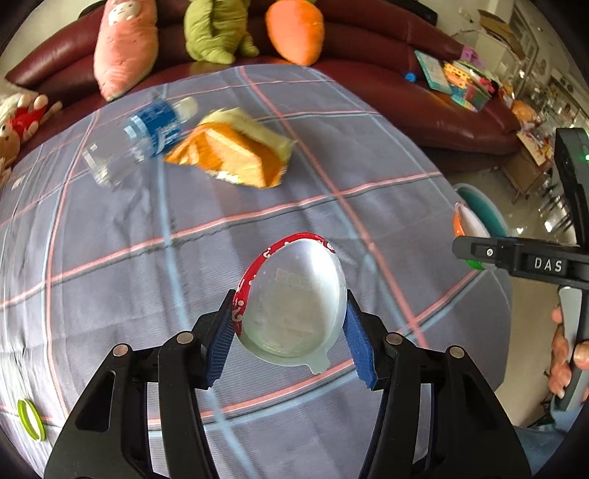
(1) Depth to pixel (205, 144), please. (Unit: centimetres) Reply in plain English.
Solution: Measured from the camera, pixel (205, 144) is 19.6cm away.
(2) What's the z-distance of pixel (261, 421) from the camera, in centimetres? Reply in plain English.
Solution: The range from the camera to pixel (261, 421) is 12.0cm.
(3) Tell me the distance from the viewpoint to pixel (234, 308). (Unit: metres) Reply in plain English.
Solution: The camera sees pixel (234, 308) at a depth of 0.099m.
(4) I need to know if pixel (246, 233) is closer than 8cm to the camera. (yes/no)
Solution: no
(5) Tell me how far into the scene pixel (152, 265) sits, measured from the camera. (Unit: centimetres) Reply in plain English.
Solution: Seen from the camera, pixel (152, 265) lies at a depth of 16.9cm.
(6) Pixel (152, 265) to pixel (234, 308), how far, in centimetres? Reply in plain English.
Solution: The 3D distance between pixel (152, 265) and pixel (234, 308) comes to 11.6cm.
